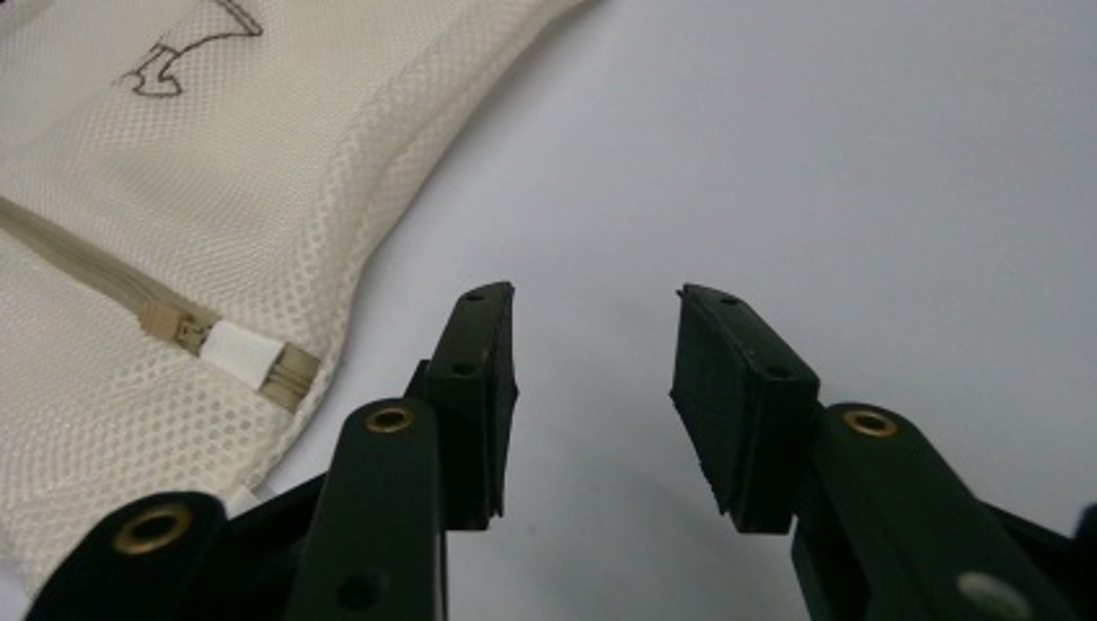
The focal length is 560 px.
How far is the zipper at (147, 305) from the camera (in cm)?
19.1
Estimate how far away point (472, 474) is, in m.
0.077
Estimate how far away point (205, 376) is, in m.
0.171
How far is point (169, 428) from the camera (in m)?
0.163
